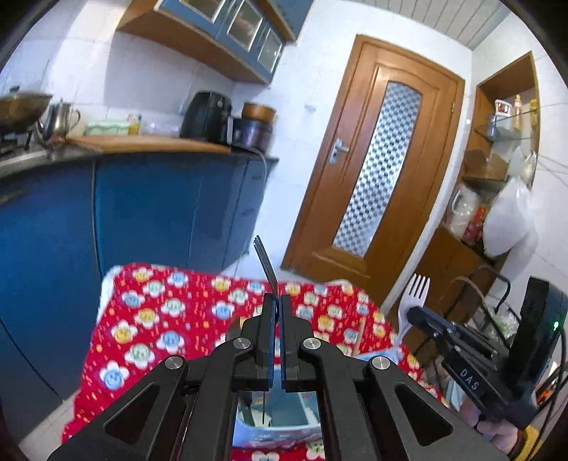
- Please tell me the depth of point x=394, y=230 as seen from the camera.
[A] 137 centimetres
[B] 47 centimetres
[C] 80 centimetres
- A
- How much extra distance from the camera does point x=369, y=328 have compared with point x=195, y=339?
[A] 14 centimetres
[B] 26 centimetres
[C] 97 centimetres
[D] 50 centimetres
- A
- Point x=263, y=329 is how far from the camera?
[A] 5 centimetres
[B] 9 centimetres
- B
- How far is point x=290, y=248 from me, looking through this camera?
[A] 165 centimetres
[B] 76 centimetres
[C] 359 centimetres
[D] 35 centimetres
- A
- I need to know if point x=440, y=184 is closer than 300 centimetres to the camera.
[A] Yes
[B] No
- A
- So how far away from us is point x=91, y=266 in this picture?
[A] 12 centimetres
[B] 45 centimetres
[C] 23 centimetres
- B
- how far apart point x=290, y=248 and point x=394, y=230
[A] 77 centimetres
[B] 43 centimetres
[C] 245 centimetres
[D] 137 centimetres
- A
